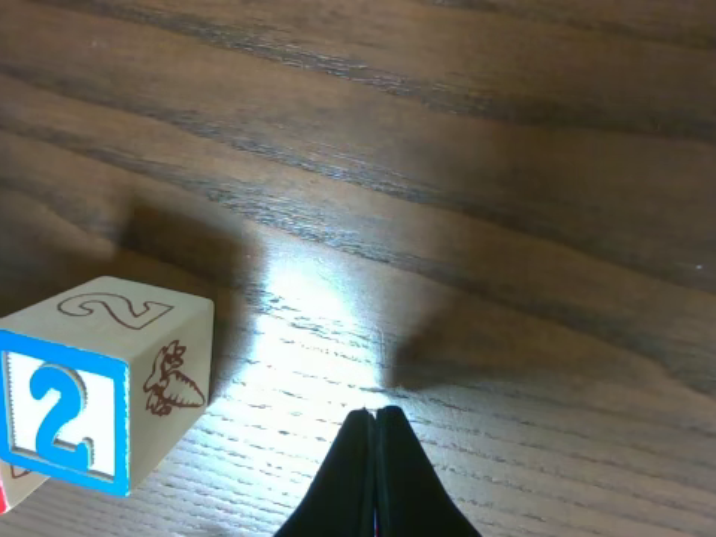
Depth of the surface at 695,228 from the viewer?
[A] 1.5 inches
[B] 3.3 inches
[B] 3.3 inches
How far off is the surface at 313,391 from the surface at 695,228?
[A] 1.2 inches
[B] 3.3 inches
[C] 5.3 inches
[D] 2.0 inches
[B] 3.3 inches
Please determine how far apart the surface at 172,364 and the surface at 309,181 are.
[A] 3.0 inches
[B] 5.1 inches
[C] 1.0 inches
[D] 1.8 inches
[D] 1.8 inches
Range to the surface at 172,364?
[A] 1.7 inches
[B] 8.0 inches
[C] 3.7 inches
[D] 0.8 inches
[C] 3.7 inches
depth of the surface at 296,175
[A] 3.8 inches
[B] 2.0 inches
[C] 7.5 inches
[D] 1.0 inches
[A] 3.8 inches
